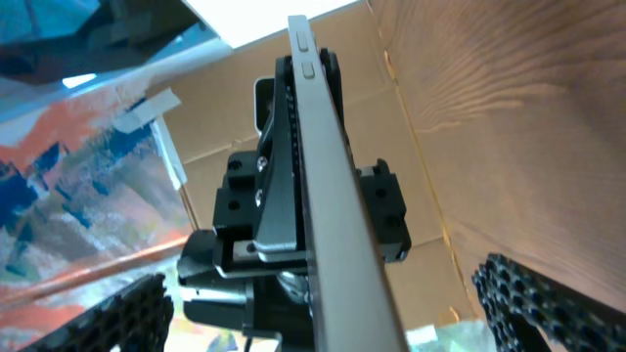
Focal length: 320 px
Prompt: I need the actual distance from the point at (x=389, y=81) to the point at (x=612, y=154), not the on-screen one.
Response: 0.556 m

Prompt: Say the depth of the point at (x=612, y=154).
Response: 0.224 m

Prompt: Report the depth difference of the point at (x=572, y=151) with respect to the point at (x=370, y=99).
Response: -0.489 m

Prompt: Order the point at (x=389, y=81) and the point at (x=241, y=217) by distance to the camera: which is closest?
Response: The point at (x=241, y=217)

